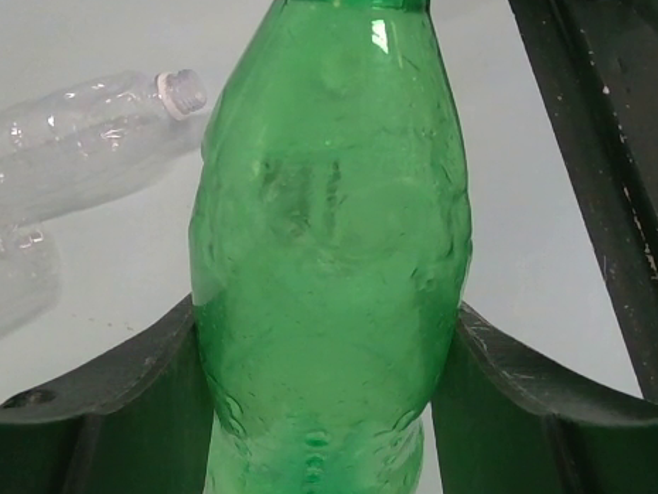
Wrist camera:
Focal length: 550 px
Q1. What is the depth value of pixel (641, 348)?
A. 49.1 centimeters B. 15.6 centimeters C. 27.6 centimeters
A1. C. 27.6 centimeters

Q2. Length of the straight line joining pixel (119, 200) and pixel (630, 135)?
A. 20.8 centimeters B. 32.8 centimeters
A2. B. 32.8 centimeters

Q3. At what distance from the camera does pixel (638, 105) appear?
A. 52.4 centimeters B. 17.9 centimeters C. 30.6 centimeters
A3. C. 30.6 centimeters

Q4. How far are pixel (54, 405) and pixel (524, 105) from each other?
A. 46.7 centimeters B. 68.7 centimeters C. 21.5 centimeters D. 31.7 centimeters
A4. D. 31.7 centimeters

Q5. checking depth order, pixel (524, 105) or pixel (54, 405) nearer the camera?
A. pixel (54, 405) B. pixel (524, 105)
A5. A. pixel (54, 405)

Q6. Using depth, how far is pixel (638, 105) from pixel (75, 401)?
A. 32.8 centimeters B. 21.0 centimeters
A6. A. 32.8 centimeters

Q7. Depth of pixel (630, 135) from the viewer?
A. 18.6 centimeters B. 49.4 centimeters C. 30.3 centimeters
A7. C. 30.3 centimeters

